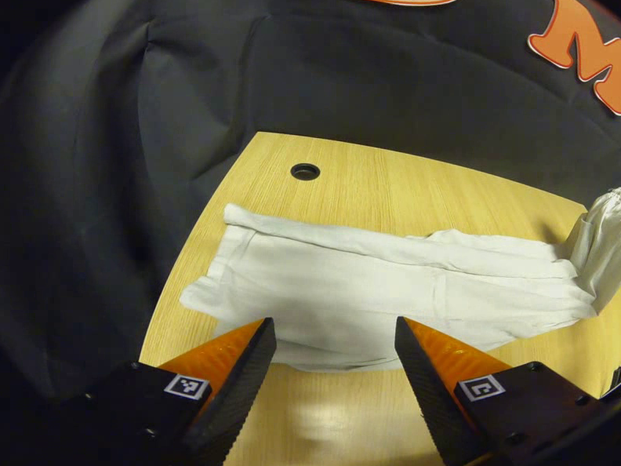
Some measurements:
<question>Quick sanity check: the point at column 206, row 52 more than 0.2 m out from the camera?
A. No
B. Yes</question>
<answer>B</answer>
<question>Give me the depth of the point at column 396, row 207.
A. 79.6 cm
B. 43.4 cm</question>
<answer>B</answer>
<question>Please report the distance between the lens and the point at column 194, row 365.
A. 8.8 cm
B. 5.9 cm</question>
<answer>A</answer>
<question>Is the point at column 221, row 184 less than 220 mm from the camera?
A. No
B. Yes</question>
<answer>A</answer>
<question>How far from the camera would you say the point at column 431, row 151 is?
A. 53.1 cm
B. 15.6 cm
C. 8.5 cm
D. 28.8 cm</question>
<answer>A</answer>
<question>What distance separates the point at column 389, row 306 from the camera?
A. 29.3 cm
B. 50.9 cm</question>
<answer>A</answer>
